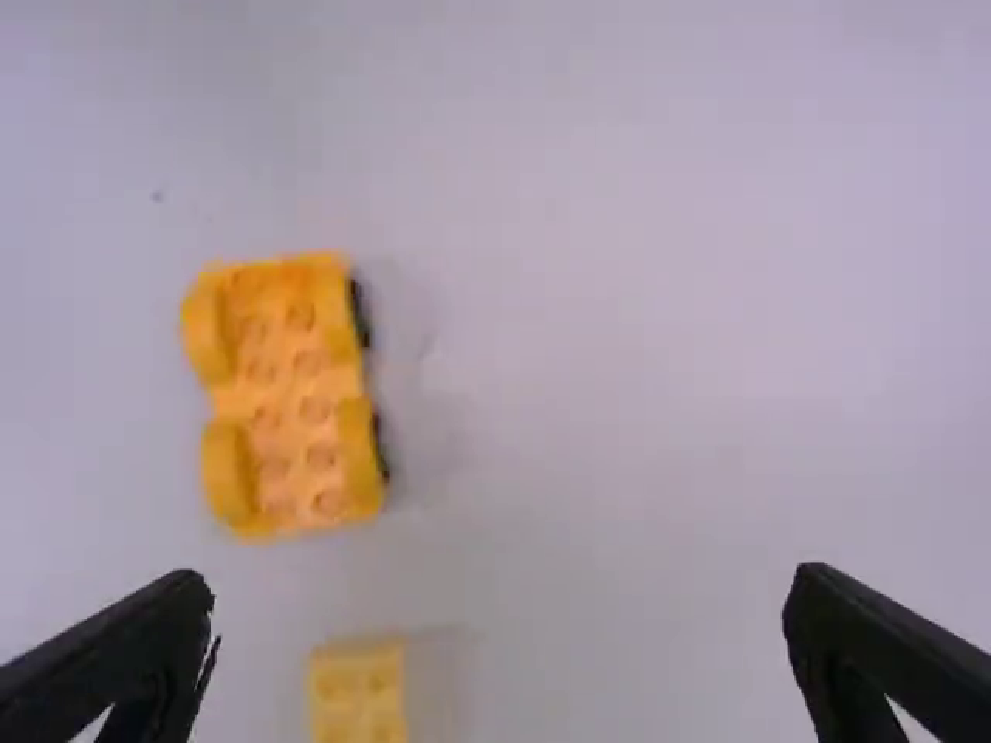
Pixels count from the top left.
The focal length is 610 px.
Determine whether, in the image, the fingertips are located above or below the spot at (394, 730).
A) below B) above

B

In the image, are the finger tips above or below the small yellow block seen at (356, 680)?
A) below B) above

B

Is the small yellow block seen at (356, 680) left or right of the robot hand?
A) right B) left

B

